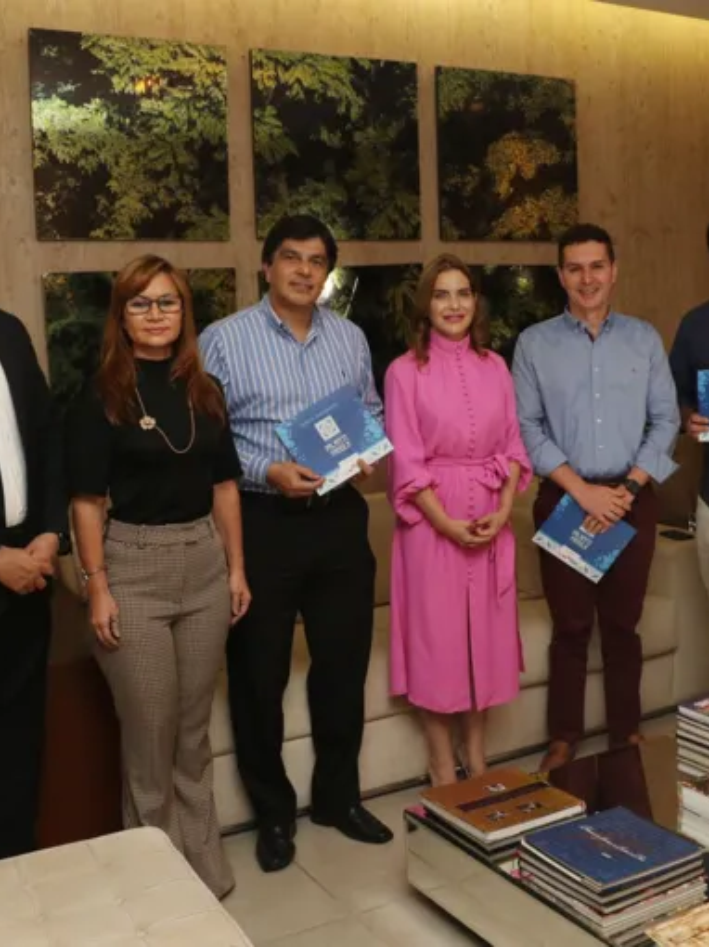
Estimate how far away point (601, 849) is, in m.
2.494
